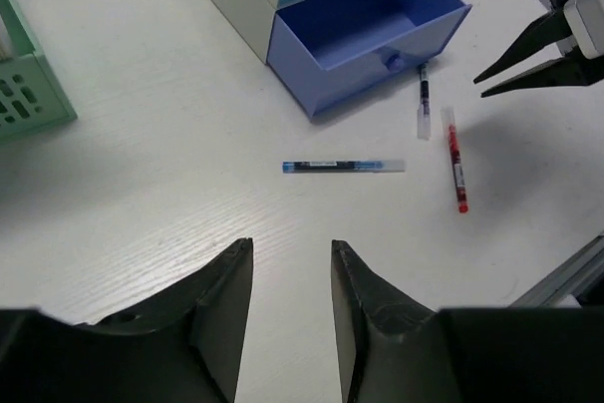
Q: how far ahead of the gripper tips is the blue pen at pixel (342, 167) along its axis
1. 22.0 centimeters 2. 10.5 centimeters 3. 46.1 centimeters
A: 1
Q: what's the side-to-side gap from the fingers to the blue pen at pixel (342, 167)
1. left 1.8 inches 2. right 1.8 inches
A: 2
